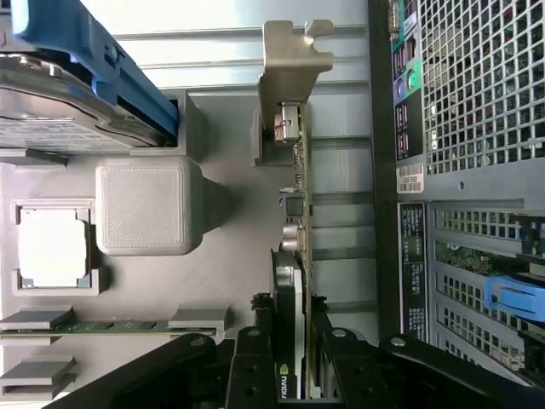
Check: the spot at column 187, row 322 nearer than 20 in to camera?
yes
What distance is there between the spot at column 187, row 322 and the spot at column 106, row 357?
around 2.9 in
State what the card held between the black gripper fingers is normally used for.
It looks like a graphics card, which is normally used to produce images for a computer's display.
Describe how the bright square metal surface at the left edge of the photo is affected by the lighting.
It reflects the light so strongly that it looks washed out to nearly plain white.
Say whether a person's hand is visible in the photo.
No, there is no person's hand in view.
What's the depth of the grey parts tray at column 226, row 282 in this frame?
around 9.4 in
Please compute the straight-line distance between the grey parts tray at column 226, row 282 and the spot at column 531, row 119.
around 7.6 in
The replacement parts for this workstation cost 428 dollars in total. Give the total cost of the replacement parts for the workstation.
The replacement parts cost 428 dollars in total.
